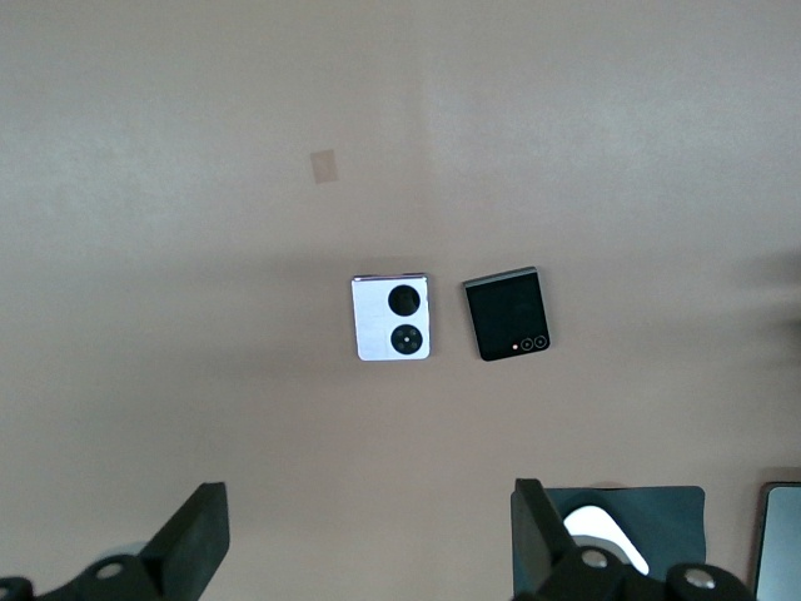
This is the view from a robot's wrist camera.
How far are the pincers' tips from the black flip phone @ (507, 314)? Answer: 334 millimetres
how far forward must the claw go to be level with the lilac-white phone @ (392, 317) Answer: 322 millimetres
Tell me whether the hand should shift up or down, as the wrist camera sees it, to point at the lilac-white phone @ (392, 317). Answer: up
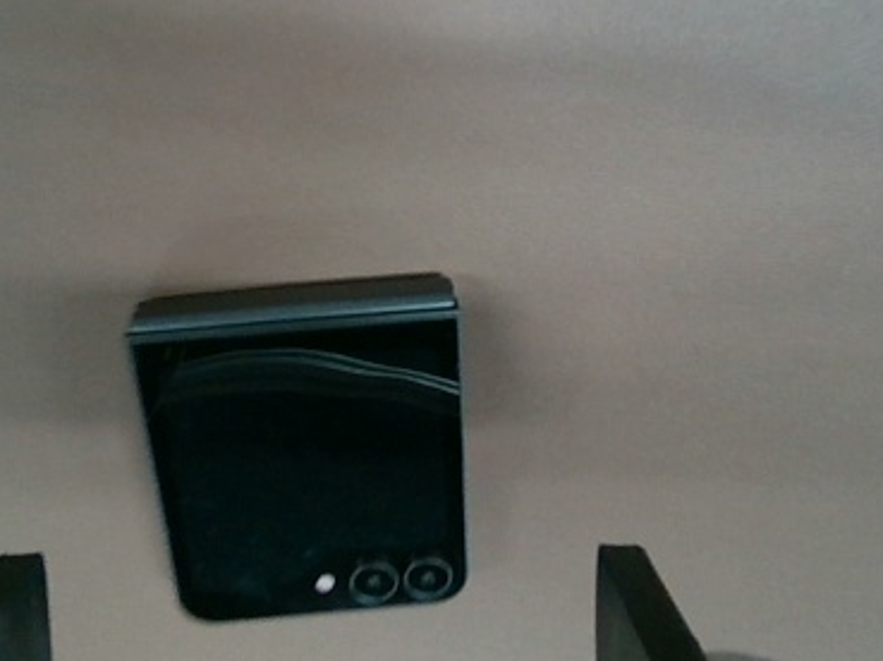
How far are the pincers' tips from the flat black flip phone @ (302, 446)? Answer: 50 millimetres
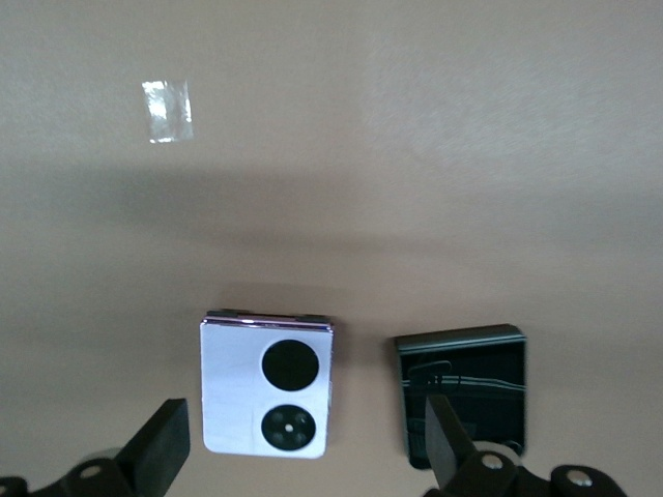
How far are the pincers' tips from the lilac phone @ (268, 384)? Answer: 70 millimetres
